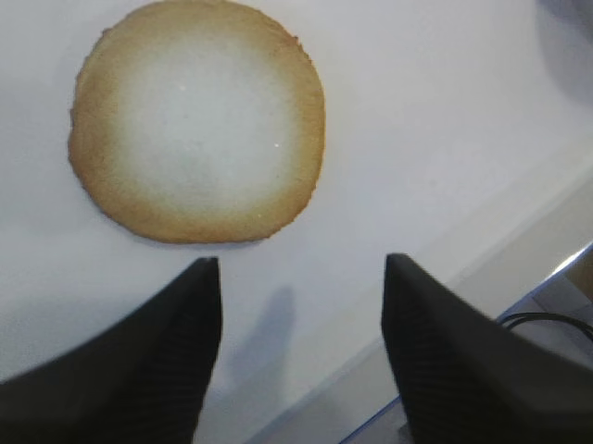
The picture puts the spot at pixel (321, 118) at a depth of 179 mm.
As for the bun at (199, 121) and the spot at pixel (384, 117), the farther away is the spot at pixel (384, 117).
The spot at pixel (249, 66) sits 170 mm from the camera.
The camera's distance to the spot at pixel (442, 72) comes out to 198 mm.
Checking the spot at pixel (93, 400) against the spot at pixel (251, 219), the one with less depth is the spot at pixel (93, 400).
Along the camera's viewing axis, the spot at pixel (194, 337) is 95 mm out.
